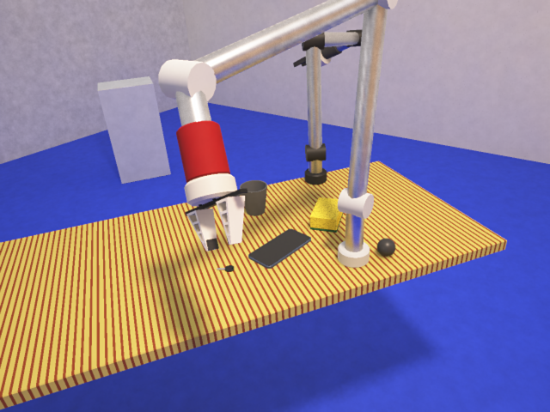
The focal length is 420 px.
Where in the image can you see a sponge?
[326,215]

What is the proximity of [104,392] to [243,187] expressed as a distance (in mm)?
963

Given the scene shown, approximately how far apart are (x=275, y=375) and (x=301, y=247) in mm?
737

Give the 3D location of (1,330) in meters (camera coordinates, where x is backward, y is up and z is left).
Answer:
(-0.836, -0.249, 0.549)

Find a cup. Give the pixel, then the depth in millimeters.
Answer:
[256,197], 1140 millimeters

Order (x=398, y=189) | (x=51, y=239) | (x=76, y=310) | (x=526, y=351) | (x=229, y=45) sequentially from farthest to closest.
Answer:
(x=526, y=351), (x=398, y=189), (x=51, y=239), (x=76, y=310), (x=229, y=45)

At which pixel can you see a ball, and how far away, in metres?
[386,247], 0.953 metres

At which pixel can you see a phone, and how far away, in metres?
(279,248), 1.017 metres

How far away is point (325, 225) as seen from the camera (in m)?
1.077

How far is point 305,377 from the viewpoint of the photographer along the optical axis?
1525 mm

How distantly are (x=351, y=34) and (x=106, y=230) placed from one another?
0.990m

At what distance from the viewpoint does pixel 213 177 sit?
0.543 metres

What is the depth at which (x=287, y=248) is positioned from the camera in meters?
1.015

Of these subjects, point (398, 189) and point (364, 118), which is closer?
point (364, 118)

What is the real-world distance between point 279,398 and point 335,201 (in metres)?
0.768

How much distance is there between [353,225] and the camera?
907 mm

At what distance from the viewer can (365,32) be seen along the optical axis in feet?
2.484

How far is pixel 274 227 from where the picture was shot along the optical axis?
1116mm

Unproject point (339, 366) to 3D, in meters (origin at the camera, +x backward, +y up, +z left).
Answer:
(-1.560, -0.600, -0.240)

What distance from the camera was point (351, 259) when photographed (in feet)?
3.064
